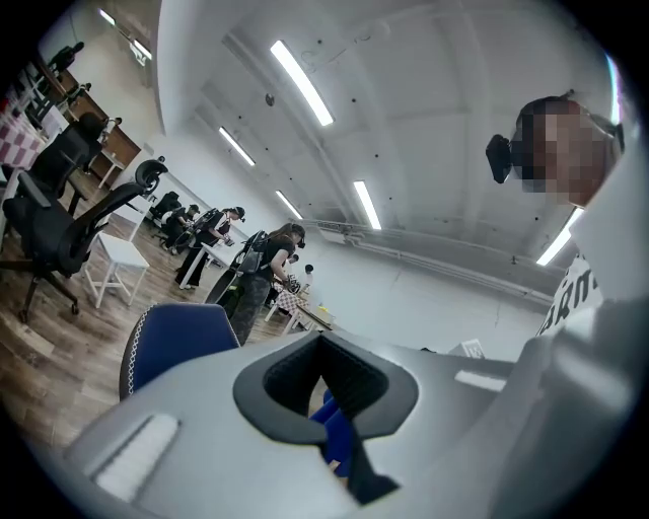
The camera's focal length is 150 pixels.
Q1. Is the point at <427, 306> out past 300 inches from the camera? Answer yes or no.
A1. No.

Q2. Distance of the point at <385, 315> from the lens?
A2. Approx. 322.0 centimeters.

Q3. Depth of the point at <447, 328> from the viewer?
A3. Approx. 242.1 centimeters.

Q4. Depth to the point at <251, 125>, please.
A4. Approx. 298.7 centimeters.

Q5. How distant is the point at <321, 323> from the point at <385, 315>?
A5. Approx. 196.4 centimeters.

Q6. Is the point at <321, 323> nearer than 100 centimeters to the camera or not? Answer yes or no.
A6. No.

